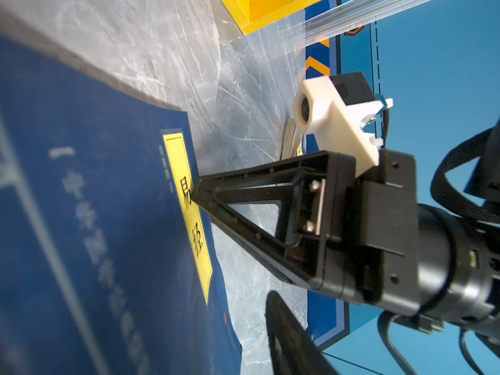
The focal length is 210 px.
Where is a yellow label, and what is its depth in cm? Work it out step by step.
Location: (174, 139)
Edge pixels: (172, 134), (208, 294)
Apparent span = sqrt((208 - 172)^2 + (294 - 134)^2) = 164 px
Actual span ≈ 11.1 cm
Distance from the camera = focal length * actual span / apparent span = 210 * 11.1 / 164 = 14.2 cm
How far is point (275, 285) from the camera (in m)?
0.292
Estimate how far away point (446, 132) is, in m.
0.420
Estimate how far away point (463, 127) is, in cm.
40.9
